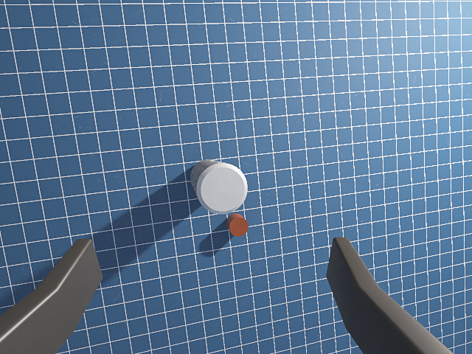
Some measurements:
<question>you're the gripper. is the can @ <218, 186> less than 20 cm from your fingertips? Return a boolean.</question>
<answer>True</answer>
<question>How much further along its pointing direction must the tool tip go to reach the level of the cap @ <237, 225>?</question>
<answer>Roughly 23.4 cm</answer>
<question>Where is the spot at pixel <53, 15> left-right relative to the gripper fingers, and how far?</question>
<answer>Left 21.9 cm</answer>
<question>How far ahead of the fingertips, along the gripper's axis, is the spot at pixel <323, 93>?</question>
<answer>Roughly 35.7 cm</answer>
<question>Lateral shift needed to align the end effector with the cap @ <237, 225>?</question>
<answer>Right 1.3 cm</answer>
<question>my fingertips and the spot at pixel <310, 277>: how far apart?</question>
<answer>Roughly 38.8 cm</answer>
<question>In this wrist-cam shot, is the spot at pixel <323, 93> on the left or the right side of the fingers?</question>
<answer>Right</answer>
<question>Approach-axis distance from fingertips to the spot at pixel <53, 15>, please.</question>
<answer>Roughly 31.8 cm</answer>
